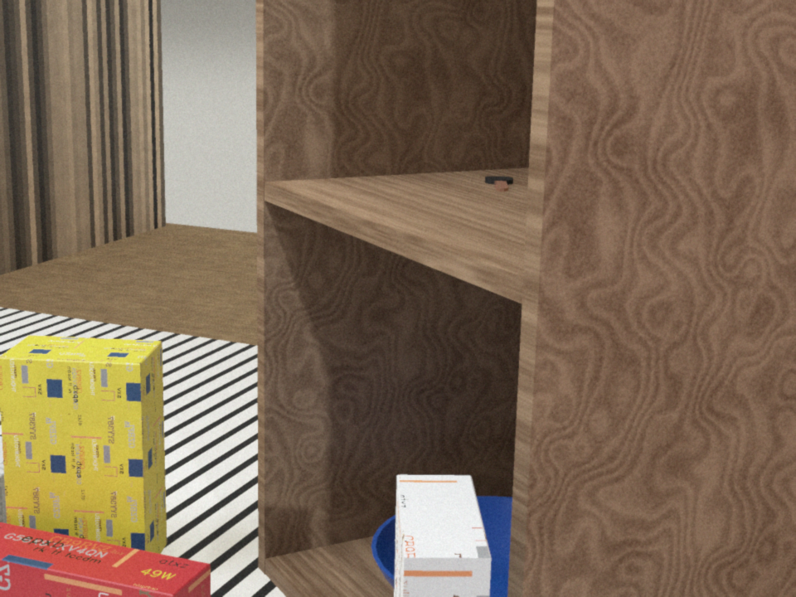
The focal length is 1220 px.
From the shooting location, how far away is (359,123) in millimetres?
825

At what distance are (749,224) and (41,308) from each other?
389.6 cm

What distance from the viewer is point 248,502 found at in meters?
0.99

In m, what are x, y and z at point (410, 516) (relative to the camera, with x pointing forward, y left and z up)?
(0.538, -0.006, -0.096)

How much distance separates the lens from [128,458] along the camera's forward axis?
32.92 inches

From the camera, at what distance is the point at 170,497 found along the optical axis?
998 millimetres

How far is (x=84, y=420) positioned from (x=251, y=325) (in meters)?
3.25

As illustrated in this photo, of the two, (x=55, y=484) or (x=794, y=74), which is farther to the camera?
(x=55, y=484)

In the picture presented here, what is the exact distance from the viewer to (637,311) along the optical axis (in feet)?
1.85

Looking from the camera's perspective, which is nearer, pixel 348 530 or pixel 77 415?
pixel 77 415

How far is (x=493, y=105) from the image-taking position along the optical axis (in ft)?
2.86

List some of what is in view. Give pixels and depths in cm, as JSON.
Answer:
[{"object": "box", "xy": [85, 439], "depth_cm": 83.5}]

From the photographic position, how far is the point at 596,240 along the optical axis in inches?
21.38

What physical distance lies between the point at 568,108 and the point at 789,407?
8.54 inches

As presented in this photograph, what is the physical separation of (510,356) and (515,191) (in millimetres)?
184

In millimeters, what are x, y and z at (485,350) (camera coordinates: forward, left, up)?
(918, -66, -39)

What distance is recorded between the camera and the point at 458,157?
0.87m

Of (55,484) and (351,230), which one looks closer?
(351,230)
